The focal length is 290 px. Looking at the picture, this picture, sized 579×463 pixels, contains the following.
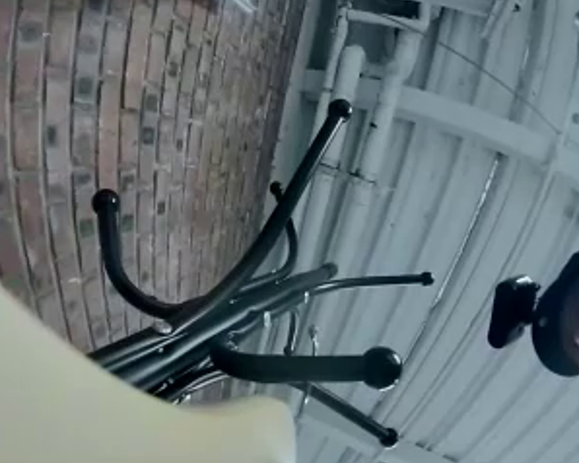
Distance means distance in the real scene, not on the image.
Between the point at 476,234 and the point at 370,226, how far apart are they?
555mm

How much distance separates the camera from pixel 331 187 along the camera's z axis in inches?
50.83

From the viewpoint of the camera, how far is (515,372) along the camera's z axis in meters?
1.39

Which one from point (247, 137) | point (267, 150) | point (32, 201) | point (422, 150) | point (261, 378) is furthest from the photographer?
point (422, 150)

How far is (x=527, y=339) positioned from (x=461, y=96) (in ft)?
4.30

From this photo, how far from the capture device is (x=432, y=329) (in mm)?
1564

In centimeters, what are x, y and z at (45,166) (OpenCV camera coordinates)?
(-44.8, -15.6, 47.1)

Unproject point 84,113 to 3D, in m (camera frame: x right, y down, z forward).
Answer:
(-0.395, -0.263, 0.528)

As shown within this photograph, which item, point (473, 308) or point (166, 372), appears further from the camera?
point (473, 308)

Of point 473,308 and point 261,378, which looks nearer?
point 261,378

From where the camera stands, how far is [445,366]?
1548 mm

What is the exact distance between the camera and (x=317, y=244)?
4.515 ft

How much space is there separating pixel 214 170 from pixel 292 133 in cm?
55.8

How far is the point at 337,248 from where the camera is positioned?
1320 millimetres

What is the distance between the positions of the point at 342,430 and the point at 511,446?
1.23 meters

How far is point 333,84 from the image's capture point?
1200mm

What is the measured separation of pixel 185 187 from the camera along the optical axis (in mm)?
881

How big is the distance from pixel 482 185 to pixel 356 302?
0.92m

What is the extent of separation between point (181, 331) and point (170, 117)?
2.409 ft

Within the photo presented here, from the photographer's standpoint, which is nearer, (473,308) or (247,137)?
(247,137)

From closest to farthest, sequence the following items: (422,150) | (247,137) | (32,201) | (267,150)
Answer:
(32,201) → (247,137) → (267,150) → (422,150)

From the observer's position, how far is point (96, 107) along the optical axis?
55.0 cm

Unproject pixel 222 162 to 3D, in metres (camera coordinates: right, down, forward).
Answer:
(-0.224, -0.242, 1.027)
